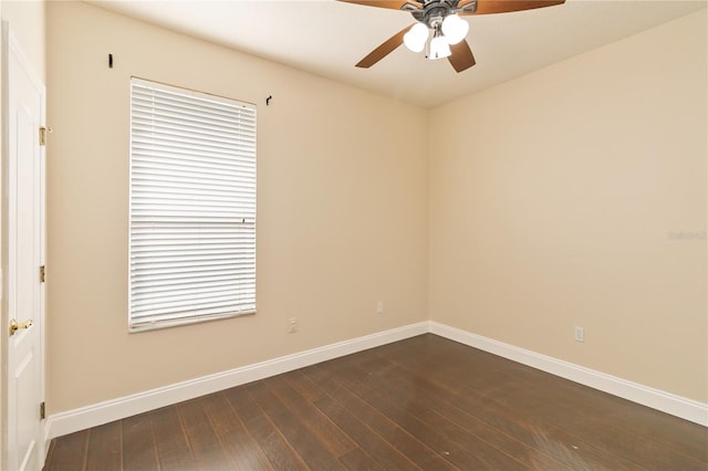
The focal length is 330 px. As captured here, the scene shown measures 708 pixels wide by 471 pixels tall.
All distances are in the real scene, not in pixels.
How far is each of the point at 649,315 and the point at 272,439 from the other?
300cm

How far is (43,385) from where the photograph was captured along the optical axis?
6.48 ft

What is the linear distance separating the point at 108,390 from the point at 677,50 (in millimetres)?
4855

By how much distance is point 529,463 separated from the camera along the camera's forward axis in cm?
196

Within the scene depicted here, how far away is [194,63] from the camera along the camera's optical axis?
2689 mm

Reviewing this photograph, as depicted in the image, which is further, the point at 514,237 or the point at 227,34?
the point at 514,237

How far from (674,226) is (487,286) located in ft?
5.56

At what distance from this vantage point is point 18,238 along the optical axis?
153 centimetres

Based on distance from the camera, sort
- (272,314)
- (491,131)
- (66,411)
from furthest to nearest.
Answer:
(491,131) → (272,314) → (66,411)

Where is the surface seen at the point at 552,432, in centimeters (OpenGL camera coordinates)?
(135, -135, -226)

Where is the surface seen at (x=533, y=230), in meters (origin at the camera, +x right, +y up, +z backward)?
(1.82, 0.05, -3.36)

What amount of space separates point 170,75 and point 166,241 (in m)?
1.30

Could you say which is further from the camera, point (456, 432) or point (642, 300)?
point (642, 300)

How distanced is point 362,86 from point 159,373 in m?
3.34

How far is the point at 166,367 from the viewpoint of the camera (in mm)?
2588

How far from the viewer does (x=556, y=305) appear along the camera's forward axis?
3.18 meters

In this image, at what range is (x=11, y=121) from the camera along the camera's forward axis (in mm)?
1426

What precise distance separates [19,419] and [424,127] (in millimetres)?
4387

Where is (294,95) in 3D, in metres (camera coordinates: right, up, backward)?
(-0.58, 1.37, -3.23)

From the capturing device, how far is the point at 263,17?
243 centimetres

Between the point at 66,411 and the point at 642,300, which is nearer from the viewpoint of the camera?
the point at 66,411

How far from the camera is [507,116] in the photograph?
3.55m

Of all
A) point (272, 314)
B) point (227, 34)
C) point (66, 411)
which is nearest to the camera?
point (66, 411)
